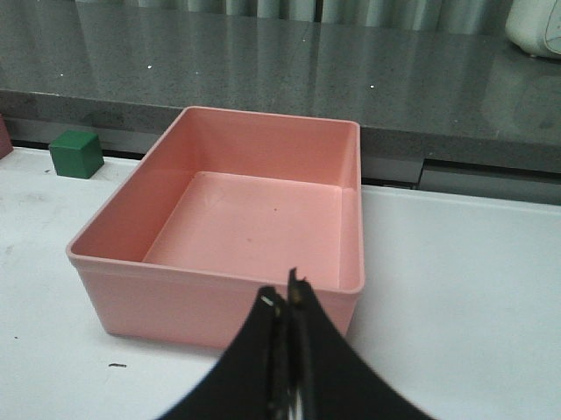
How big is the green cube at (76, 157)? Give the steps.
True size ≈ 6.6 cm
Opposite edges: (76, 131), (76, 177)
Apparent size = 177 - 131 = 46 px
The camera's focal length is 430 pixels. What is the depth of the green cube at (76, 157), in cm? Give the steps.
Depth = focal length × true size / apparent size = 430 × 6.6 / 46 = 61.7 cm
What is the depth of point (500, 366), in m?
0.393
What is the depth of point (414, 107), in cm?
66.1
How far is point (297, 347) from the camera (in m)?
0.086
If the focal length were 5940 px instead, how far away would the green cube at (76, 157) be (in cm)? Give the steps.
Depth = focal length × true size / apparent size = 5940 × 6.6 / 46 = 852.3 cm
